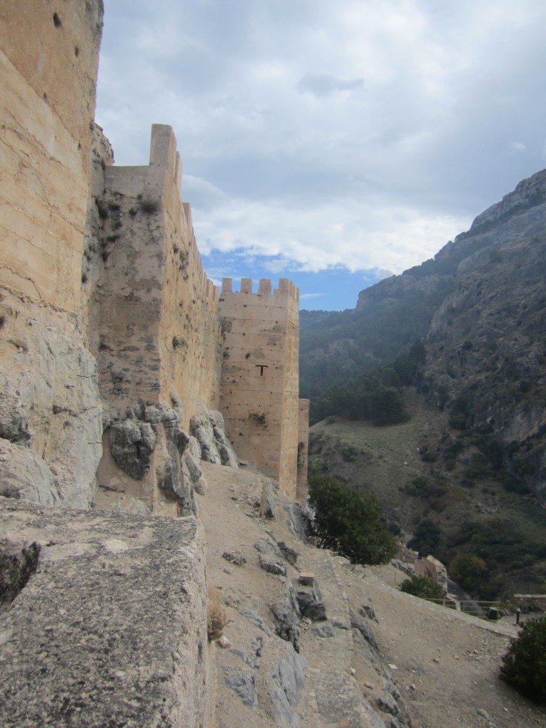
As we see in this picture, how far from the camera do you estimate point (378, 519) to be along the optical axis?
1819 centimetres

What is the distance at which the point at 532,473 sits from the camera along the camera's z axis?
43.4 meters

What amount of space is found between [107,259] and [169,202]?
4.61 feet

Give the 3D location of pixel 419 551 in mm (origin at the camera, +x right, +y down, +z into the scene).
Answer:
(11475, 14643, 37688)

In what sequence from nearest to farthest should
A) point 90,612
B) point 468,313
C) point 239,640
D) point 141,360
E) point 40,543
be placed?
1. point 90,612
2. point 40,543
3. point 239,640
4. point 141,360
5. point 468,313

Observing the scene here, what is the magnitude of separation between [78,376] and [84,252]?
282 cm

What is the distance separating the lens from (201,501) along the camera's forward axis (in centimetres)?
982

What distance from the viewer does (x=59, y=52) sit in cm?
404

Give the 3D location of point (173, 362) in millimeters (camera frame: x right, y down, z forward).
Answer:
(-1745, -31, 8484)

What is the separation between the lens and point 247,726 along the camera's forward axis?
392 cm

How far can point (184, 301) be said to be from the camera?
9680 millimetres

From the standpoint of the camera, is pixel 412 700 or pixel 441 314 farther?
pixel 441 314

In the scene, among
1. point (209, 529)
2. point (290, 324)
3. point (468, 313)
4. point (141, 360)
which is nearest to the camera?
point (141, 360)

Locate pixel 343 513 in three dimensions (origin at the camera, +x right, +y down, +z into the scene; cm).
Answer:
(252, 539, 1736)

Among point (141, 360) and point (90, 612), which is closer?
point (90, 612)

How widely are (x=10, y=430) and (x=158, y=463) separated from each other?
13.1ft

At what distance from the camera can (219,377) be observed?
52.8 feet

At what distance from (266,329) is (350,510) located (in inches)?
288

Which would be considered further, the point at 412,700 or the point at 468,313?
the point at 468,313

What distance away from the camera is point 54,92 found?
4.00 m

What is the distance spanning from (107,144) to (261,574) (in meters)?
7.18

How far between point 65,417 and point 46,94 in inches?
104

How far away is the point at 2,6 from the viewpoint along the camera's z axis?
10.8 ft
